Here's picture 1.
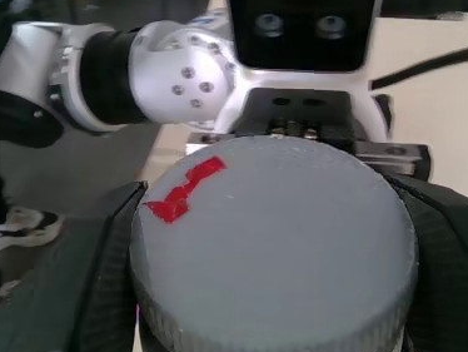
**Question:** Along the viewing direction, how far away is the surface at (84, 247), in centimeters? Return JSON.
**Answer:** {"result_cm": 7.4}

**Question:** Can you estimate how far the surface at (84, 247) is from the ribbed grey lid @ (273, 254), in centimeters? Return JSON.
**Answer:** {"result_cm": 2.9}

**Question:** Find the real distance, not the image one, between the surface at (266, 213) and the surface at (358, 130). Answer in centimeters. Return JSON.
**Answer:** {"result_cm": 10.2}

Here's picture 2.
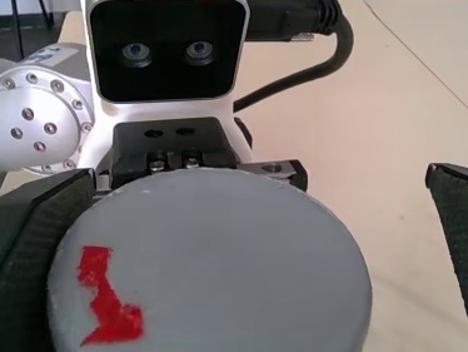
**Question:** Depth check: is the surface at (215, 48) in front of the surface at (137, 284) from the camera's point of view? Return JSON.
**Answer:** {"result": false}

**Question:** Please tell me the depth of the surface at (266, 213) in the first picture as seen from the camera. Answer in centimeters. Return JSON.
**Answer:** {"result_cm": 8.4}

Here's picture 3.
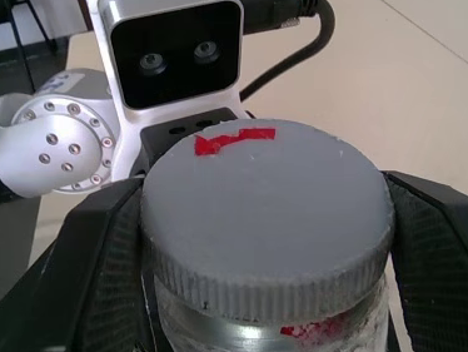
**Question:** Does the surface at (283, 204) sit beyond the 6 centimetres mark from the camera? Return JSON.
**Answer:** {"result": true}

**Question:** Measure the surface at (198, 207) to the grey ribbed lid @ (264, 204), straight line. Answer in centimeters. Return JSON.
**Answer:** {"result_cm": 1.2}

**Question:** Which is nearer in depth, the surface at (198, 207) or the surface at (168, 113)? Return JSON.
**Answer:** {"result": "surface at (198, 207)"}

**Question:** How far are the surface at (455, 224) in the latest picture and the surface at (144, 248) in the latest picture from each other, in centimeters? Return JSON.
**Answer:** {"result_cm": 5.4}

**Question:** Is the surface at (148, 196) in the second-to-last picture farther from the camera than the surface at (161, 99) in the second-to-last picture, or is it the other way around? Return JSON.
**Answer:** {"result": "surface at (161, 99) in the second-to-last picture"}

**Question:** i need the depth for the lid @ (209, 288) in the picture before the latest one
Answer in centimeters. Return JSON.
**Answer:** {"result_cm": 7.0}

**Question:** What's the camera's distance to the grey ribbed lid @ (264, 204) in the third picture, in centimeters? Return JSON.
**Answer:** {"result_cm": 9.0}

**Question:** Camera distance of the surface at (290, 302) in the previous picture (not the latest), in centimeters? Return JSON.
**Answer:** {"result_cm": 7.0}

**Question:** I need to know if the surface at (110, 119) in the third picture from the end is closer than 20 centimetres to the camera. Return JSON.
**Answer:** {"result": false}

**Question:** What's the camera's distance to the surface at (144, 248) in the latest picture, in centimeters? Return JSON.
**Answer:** {"result_cm": 9.2}

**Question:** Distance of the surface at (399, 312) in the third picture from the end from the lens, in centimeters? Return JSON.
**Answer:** {"result_cm": 7.6}

